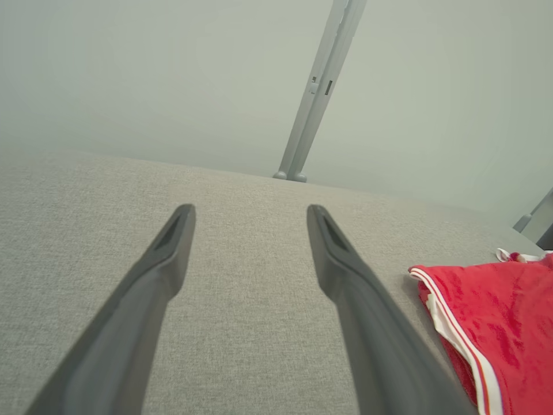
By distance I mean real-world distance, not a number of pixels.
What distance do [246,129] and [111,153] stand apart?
1.124 ft

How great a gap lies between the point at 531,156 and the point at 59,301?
1314 millimetres

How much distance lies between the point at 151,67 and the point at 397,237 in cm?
57.8

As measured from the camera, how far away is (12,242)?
0.701 ft

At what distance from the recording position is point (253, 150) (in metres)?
0.74

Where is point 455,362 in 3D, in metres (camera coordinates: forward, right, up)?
(0.256, 0.153, -0.132)

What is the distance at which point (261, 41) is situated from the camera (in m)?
0.60

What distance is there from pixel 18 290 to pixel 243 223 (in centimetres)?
21.4

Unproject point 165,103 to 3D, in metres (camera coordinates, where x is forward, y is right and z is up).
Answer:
(0.621, -0.255, 0.242)

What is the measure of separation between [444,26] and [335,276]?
846 mm

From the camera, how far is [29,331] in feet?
0.55

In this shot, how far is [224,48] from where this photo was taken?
1.927 ft

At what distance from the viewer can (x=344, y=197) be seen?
0.48 meters

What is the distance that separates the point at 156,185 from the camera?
1.129 feet

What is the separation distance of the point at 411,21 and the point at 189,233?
79.6cm

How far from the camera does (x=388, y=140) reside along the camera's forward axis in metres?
0.83

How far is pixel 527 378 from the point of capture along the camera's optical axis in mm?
242

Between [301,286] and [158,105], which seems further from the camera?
[158,105]

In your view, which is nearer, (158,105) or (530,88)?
(158,105)

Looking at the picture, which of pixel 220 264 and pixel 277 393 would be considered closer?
pixel 277 393

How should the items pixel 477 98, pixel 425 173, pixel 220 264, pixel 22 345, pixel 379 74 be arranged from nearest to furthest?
pixel 22 345
pixel 220 264
pixel 379 74
pixel 477 98
pixel 425 173

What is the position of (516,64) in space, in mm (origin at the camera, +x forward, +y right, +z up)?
(786, 644, 385)

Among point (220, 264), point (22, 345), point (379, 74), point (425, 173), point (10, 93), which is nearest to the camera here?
point (22, 345)
